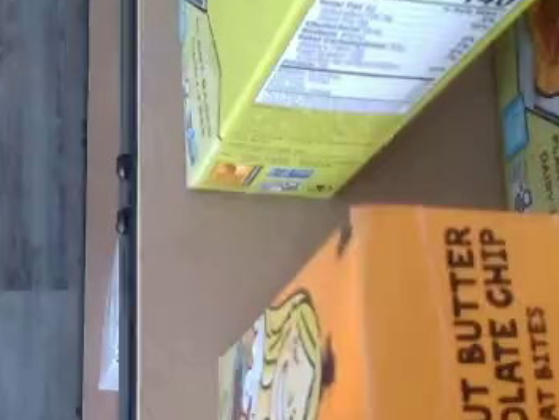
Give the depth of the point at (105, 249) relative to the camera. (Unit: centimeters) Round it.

95

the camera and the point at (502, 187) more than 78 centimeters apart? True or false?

false

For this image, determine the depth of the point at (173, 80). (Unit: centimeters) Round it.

32

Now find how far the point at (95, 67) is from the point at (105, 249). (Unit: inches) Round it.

8

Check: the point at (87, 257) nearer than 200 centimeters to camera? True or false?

true

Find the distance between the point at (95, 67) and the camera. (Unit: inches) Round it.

40

